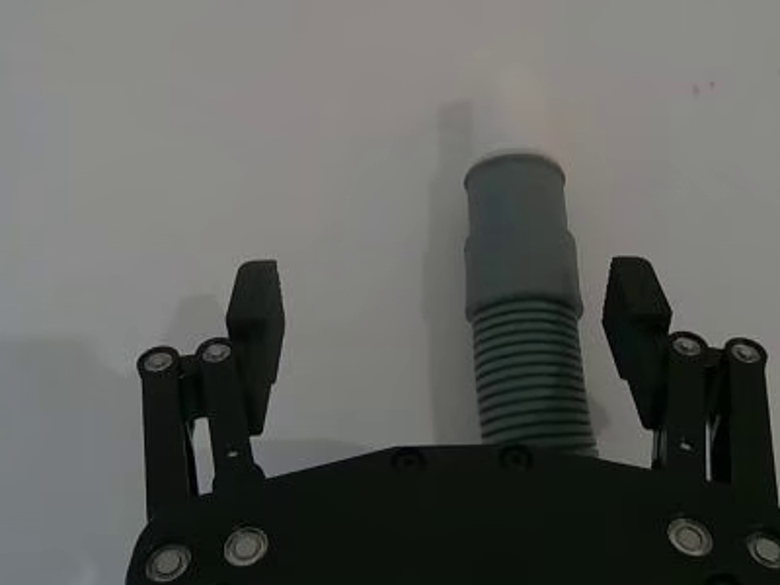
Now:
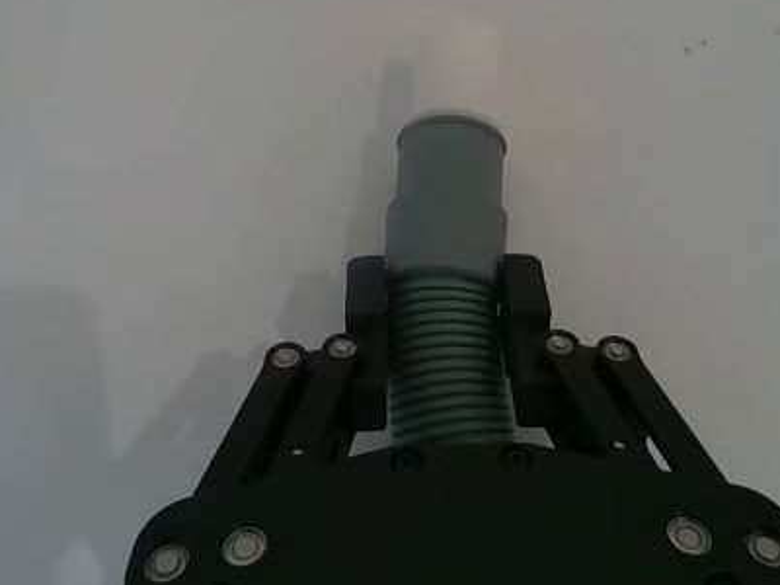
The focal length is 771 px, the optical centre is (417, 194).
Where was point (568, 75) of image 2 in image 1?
[596, 116]
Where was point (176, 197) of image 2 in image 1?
[247, 238]
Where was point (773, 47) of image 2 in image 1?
out of view
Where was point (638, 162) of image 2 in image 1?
[664, 194]
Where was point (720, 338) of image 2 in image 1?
hidden
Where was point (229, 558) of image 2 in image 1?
on the gripper
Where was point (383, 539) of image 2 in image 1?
on the gripper
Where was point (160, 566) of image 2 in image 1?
on the gripper
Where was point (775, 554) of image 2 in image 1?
on the gripper
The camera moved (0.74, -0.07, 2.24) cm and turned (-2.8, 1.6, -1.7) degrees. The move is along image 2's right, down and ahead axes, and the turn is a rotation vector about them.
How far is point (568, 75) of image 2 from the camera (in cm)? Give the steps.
Match in image 1: (596, 116)
Lens distortion: small
Without the rotation = (596, 116) rotated by (2.8, -1.6, 1.7) degrees = (577, 83)
Disparity in x = 577 - 568 = 9 px, too small to triangulate
Depth: about 22.4 cm
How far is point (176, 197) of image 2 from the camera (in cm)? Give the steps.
Match in image 1: (247, 238)
Lens distortion: small
Without the rotation = (247, 238) rotated by (2.8, -1.6, 1.7) degrees = (224, 195)
Disparity in x = 224 - 176 = 48 px
Pixels from centre = 224 - 417 = -193 px
Depth = (focal length * move right - pixels from centre * move ahead) / disparity = (771 * 0.74 - (-193) * 2.24) / 48 = (570.54 - (-432.32)) / 48 = 1002.86 / 48 = 20.9 cm
